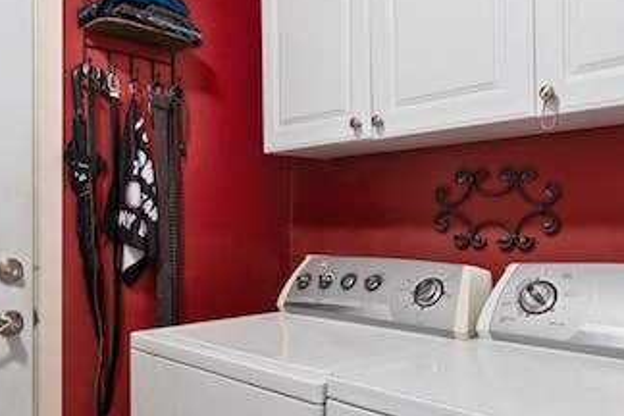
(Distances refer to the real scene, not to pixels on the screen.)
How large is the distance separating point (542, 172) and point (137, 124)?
1.19 meters

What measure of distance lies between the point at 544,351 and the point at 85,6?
5.08 ft

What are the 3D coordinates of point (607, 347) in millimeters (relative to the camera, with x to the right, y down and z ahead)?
(604, 286, 1185)

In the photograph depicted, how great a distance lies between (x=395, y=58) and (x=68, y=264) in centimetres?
109

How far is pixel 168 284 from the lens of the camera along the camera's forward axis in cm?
184

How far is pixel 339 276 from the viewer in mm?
1805

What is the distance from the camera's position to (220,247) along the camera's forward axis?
2.06 meters

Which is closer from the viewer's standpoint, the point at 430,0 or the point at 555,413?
the point at 555,413

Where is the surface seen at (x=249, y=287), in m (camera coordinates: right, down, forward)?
(-0.23, 0.30, 2.15)

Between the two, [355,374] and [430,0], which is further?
[430,0]

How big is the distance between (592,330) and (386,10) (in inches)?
37.3

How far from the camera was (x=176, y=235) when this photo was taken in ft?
6.15

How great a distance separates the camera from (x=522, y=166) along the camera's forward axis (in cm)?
165

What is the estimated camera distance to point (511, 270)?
4.86ft

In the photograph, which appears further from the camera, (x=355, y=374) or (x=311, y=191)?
(x=311, y=191)

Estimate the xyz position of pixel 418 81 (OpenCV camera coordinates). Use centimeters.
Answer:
(28, -33, 150)

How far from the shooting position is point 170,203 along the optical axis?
1.87 m

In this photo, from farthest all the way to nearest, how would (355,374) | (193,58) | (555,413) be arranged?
(193,58), (355,374), (555,413)

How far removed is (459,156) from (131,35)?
1.07m

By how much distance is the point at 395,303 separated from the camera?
1590 mm

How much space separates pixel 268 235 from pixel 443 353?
110 centimetres

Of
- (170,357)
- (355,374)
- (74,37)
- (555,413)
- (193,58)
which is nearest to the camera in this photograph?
(555,413)

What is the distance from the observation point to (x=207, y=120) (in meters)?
2.04
